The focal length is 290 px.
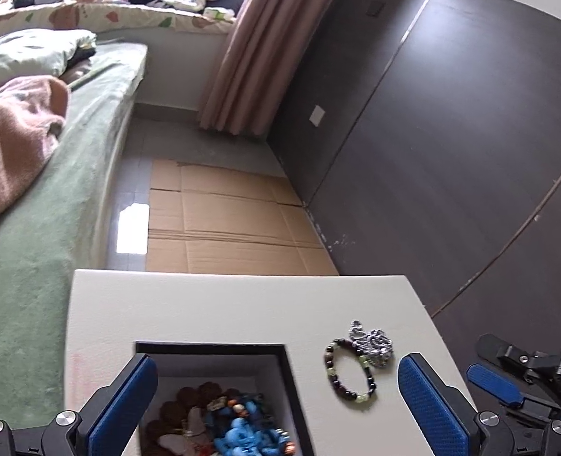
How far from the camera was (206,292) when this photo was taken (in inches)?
10.57

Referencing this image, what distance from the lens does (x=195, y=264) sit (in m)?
0.855

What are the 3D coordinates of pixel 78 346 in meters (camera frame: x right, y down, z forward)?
(-0.157, 0.085, 0.174)

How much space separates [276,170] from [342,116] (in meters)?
0.497

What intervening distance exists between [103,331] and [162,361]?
70 mm

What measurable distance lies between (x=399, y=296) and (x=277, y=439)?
29.2 cm

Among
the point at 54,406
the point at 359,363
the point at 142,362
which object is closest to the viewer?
the point at 142,362

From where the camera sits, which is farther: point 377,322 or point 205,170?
point 205,170

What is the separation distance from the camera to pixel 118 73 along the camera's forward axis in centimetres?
68.5

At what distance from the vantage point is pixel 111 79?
2.053 ft

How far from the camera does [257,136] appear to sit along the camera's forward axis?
5.507 feet

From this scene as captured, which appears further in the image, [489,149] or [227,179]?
[227,179]

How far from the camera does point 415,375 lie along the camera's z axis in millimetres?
85

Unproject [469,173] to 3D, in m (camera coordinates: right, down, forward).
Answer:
(0.492, -0.160, 0.653)

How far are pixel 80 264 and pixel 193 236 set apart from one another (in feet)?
2.196

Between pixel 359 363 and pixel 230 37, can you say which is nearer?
pixel 359 363

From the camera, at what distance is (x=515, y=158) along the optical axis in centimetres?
53.2

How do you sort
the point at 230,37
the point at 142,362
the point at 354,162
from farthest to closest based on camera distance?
the point at 230,37, the point at 354,162, the point at 142,362

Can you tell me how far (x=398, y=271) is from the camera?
83.8 cm

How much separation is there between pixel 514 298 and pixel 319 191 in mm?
879

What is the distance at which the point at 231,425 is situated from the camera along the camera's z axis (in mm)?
149

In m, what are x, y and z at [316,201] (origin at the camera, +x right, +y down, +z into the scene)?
(0.153, -0.116, 1.266)

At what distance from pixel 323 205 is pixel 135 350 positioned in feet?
3.651
